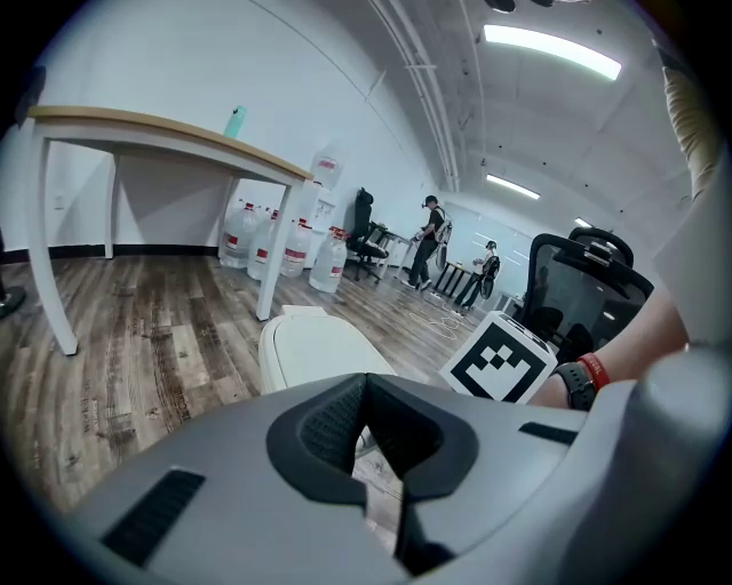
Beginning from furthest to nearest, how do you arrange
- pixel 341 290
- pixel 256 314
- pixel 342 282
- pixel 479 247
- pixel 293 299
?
pixel 479 247 > pixel 342 282 > pixel 341 290 > pixel 293 299 > pixel 256 314

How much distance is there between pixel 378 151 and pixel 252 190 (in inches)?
78.21

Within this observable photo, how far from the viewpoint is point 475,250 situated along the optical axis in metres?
4.746

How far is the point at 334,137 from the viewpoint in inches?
63.95

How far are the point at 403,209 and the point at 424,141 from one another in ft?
5.524

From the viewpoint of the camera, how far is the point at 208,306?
2.588ft

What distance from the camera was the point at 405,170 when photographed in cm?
307.6

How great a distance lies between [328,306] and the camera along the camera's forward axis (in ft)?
4.600

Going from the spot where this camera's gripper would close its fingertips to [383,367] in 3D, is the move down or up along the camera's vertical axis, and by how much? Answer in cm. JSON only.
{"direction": "down", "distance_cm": 10.3}

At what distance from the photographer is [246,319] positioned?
86.0cm

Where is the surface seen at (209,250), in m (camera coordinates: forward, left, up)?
(1.257, 1.414, 0.357)

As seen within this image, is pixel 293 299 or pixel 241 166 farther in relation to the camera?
pixel 293 299

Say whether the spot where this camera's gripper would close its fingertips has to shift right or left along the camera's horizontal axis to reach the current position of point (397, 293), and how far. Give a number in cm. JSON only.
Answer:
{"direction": "right", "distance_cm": 49.5}

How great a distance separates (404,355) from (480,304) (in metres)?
4.752

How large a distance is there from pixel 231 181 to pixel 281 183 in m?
1.019

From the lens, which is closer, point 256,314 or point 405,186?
point 256,314

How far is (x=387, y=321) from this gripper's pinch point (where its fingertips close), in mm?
1521

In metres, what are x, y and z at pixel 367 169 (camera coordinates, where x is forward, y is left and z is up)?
(2.307, -0.039, 1.807)

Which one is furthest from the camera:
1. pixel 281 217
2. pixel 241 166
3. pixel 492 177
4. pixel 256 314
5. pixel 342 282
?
pixel 492 177

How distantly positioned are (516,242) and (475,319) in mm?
3111

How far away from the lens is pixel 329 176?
5.409ft

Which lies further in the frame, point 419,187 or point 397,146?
point 419,187

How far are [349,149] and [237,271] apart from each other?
1.679m

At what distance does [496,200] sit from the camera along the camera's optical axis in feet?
13.987

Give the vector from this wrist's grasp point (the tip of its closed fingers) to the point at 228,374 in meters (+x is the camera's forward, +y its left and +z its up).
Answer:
(0.432, 0.547, -0.280)

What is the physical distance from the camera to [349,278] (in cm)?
235.4

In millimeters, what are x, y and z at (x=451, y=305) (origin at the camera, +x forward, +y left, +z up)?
(3468, -1828, -337)
